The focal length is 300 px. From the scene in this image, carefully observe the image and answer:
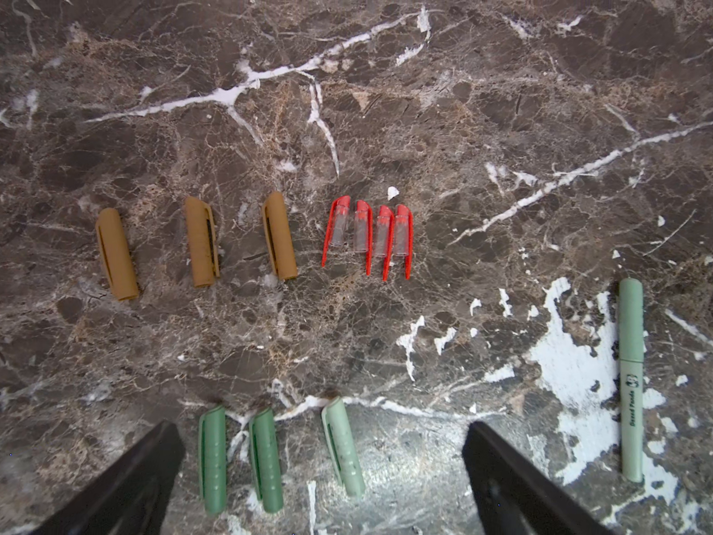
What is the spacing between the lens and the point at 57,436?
169 millimetres

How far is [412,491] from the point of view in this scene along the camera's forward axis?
217 mm

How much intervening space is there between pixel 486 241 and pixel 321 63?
0.185m

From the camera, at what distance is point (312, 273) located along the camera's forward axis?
0.712 ft

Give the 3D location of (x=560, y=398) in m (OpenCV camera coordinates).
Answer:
(0.152, 0.093, 0.248)

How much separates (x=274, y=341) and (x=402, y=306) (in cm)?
9.7

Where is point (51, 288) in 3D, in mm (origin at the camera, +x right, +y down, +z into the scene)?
(-206, 13, 177)

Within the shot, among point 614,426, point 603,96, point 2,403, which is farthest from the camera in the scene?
point 603,96

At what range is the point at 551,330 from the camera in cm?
25.2

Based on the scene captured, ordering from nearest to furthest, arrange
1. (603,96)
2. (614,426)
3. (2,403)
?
1. (2,403)
2. (614,426)
3. (603,96)

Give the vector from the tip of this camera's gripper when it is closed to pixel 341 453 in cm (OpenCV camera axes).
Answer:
(0.2, 6.4, 10.6)

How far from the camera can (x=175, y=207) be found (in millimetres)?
200

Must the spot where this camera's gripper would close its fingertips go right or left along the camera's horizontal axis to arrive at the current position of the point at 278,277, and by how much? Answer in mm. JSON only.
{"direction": "left", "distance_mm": 44}

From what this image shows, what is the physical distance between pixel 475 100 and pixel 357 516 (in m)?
0.308

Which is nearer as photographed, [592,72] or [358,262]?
[358,262]

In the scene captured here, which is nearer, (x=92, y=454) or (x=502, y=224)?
(x=92, y=454)

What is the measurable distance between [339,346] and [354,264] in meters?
0.057

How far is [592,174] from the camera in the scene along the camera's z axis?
10.88 inches

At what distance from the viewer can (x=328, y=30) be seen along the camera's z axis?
0.240 metres

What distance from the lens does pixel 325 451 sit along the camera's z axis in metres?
0.207

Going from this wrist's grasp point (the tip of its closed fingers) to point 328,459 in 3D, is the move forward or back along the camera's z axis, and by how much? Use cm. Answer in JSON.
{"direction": "forward", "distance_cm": 11.4}

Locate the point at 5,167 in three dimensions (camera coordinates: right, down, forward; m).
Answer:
(-0.243, -0.065, 0.177)

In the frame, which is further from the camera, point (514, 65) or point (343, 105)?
point (514, 65)

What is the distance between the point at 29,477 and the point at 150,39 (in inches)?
11.59

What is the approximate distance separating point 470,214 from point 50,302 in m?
0.308

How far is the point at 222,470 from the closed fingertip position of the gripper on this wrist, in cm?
13.7

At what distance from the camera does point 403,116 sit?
0.807 feet
